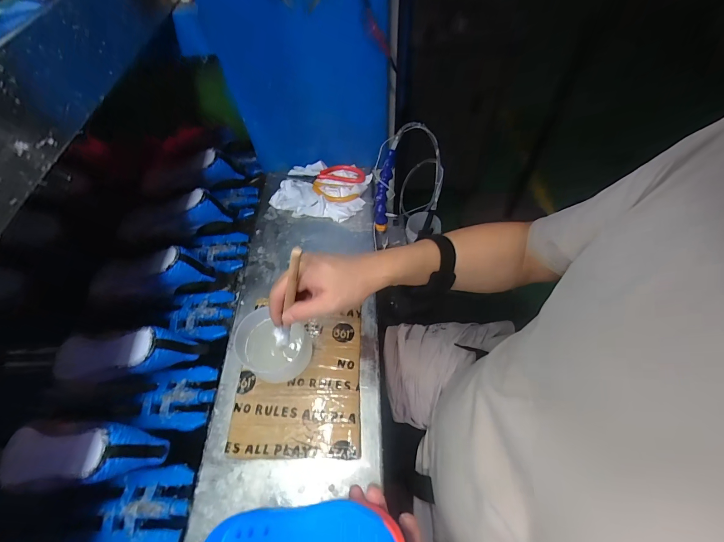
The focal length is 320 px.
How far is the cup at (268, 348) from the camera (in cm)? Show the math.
Edge pixels: (234, 345), (312, 345)
True span parallel to the image plane ≈ 11.2 cm
Span in pixels = 312 − 234 = 78 px
Distance = focal length × true span / span in pixels = 320 × 11.2 / 78 = 45.9 cm
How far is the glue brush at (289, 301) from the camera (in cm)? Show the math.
Edge pixels: (294, 247), (280, 347)
True span parallel to the image plane ≈ 11.5 cm
Span in pixels = √((294 − 280)² + (347 − 247)²) = 101 px
Distance = focal length × true span / span in pixels = 320 × 11.5 / 101 = 36.4 cm
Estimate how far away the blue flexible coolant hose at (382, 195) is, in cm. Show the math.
Edge pixels: (388, 150), (378, 231)
True span parallel to the image plane ≈ 15.1 cm
Span in pixels = √((388 − 378)² + (231 − 150)²) = 82 px
Distance = focal length × true span / span in pixels = 320 × 15.1 / 82 = 58.9 cm
